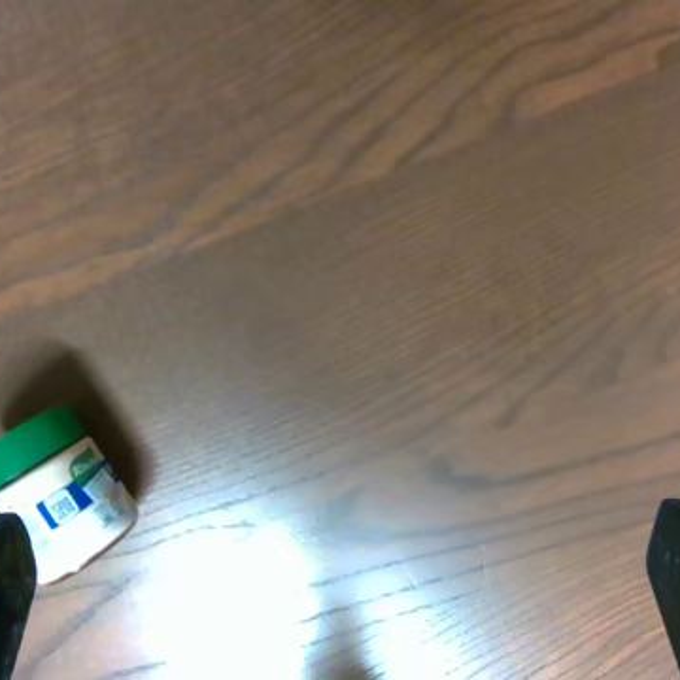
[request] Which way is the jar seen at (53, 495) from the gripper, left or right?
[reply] left
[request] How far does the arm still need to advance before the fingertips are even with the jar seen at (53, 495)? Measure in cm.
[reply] 18
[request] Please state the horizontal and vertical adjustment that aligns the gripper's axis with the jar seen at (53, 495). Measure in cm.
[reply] left: 15 / down: 14
